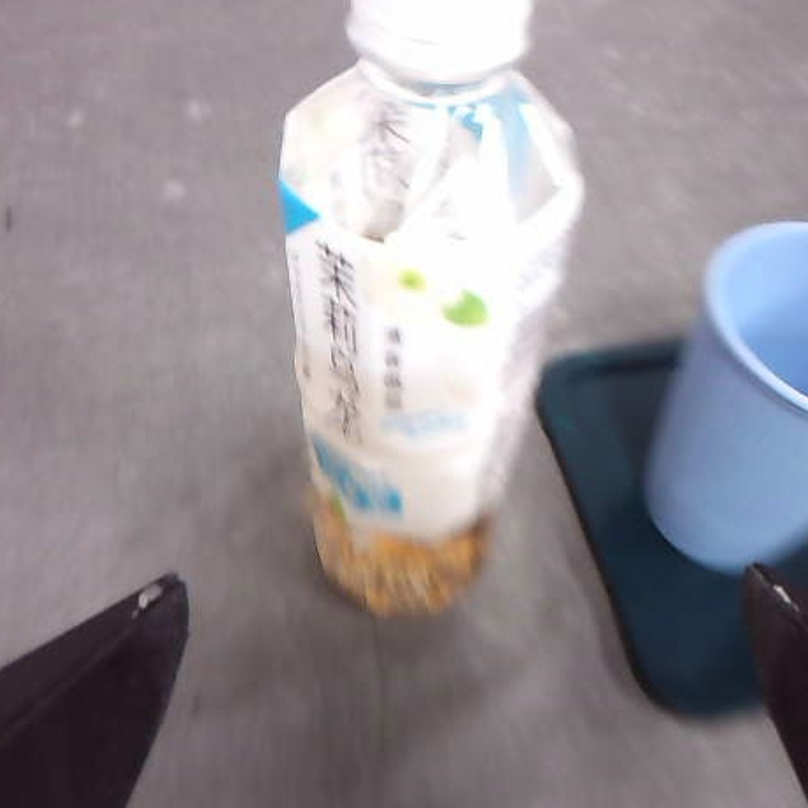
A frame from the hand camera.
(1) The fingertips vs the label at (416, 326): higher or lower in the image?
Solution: The fingertips are lower in the image.
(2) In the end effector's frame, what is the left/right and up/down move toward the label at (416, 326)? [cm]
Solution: Move the gripper 1.1 centimeters to the left and 3.0 centimeters up.
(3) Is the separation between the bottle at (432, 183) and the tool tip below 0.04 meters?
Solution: Nope
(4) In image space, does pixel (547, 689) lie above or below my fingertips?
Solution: In the shot, pixel (547, 689) is below the fingertips.
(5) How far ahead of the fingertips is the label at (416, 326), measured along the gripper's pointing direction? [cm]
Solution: The label at (416, 326) is 4.9 centimeters ahead.
